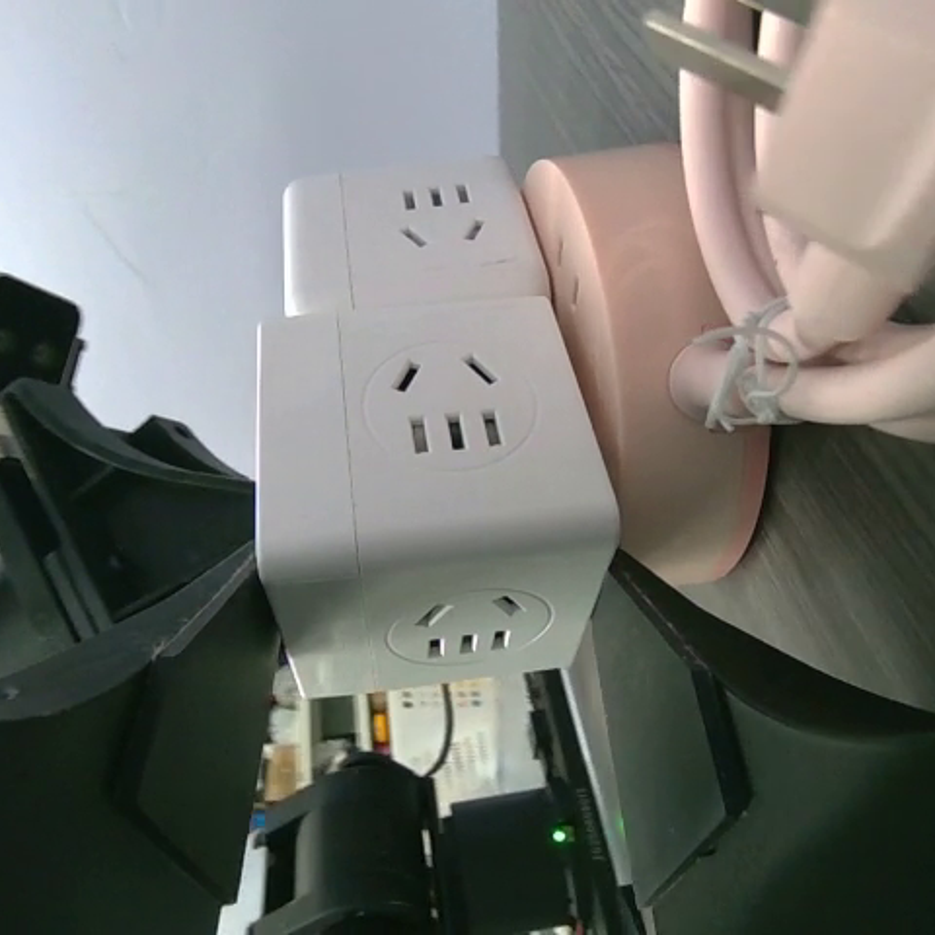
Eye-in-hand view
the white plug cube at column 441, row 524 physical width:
56 mm
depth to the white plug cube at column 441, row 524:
118 mm
